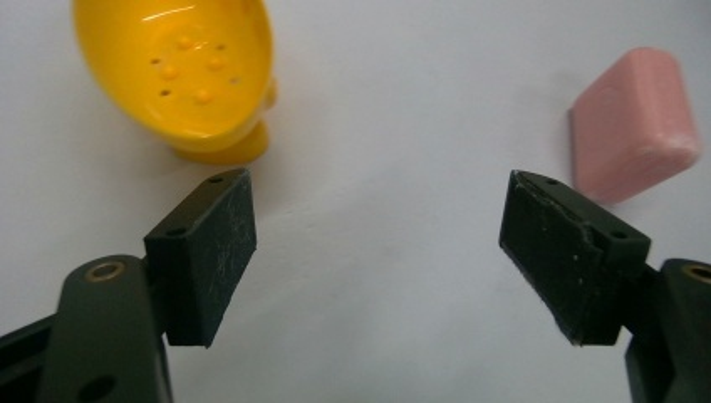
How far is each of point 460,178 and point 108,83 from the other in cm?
16.9

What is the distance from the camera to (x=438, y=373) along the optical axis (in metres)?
0.154

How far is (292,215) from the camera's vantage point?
0.175 meters

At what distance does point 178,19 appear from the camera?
0.182 meters

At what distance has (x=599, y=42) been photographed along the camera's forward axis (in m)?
0.285

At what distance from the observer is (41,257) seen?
0.148 metres

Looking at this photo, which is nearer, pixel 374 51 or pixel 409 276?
pixel 409 276

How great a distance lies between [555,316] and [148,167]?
0.177 m

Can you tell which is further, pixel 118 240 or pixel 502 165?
pixel 502 165

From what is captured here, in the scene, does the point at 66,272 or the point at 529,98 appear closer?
the point at 66,272

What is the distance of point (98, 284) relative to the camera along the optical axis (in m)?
0.066

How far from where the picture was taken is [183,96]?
165 mm

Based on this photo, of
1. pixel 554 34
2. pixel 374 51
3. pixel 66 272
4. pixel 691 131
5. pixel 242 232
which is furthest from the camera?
pixel 554 34

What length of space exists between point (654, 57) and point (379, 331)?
0.208m

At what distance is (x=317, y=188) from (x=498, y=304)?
104 mm

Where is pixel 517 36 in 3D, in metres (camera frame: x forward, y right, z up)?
(0.273, 0.124, 0.124)

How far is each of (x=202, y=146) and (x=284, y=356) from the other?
89mm

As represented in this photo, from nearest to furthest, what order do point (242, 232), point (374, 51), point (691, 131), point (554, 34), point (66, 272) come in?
point (242, 232)
point (66, 272)
point (691, 131)
point (374, 51)
point (554, 34)

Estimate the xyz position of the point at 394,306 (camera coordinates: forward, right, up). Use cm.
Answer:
(16.3, 1.8, -4.7)

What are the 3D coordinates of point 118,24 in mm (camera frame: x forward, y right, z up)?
(161, -105, 79)

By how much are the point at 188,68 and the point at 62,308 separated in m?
0.144

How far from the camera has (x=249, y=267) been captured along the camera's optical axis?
0.160 metres

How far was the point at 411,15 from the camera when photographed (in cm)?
26.1
